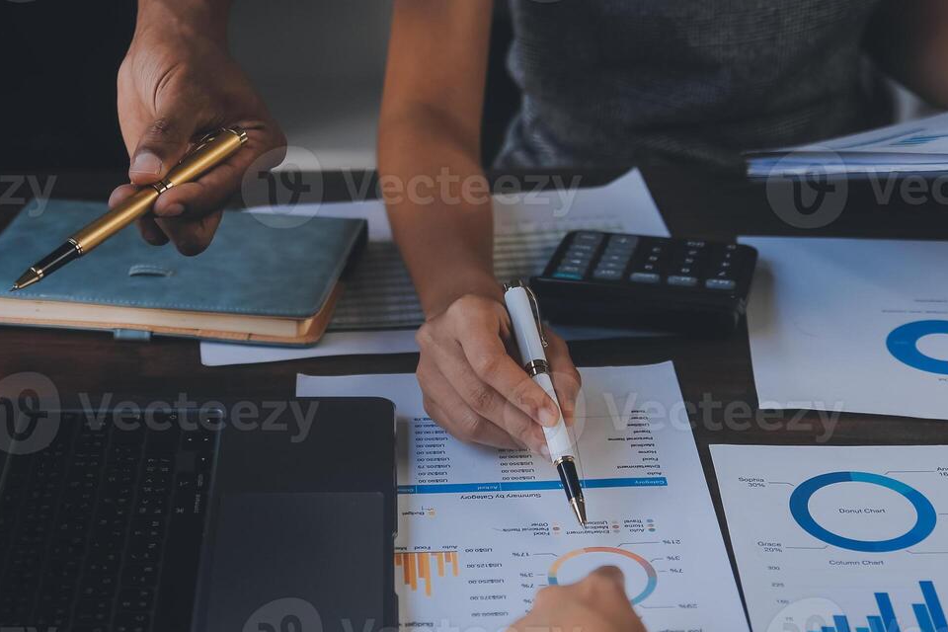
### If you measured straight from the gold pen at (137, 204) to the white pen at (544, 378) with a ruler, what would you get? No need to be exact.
25 centimetres

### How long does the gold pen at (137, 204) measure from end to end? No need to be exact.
15 centimetres

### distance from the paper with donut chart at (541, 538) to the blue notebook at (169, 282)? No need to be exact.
30 centimetres

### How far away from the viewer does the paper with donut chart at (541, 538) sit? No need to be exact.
76 centimetres

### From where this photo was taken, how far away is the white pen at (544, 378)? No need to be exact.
80 centimetres

